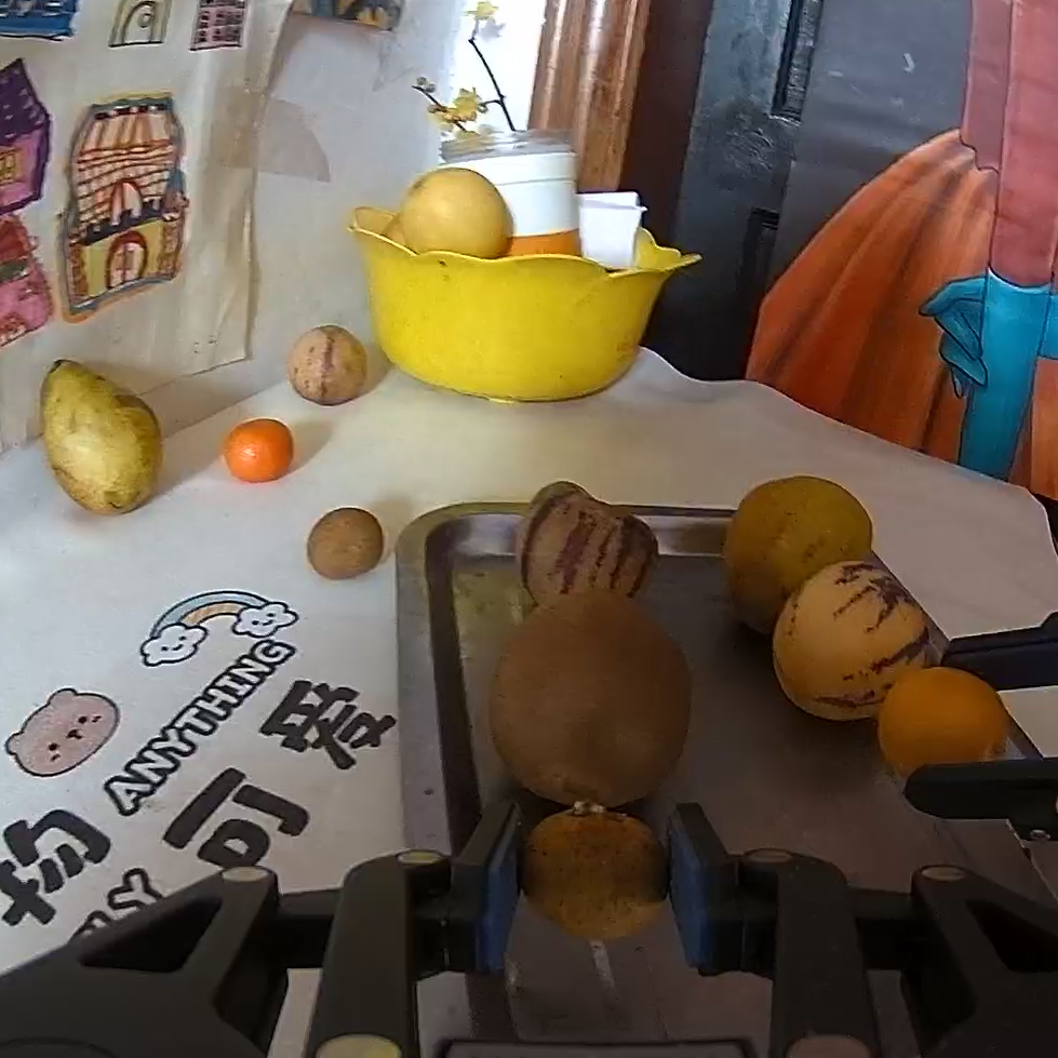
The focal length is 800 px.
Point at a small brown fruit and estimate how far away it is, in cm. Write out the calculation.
Position in the image: (348, 536)
Endpoints: (307, 544), (384, 544)
Apparent size = 384 - 307 = 77 px
Real size ≈ 2.9 cm
Depth = focal length × real size / apparent size = 800 × 2.9 / 77 = 30.1 cm
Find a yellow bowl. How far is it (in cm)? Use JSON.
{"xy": [522, 326], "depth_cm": 40.8}
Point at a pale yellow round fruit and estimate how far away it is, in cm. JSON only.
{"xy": [451, 209], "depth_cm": 35.6}
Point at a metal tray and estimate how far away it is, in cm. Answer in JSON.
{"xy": [775, 775], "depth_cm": 24.0}
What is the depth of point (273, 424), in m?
0.34
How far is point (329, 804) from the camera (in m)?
0.20
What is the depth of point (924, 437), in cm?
77.2
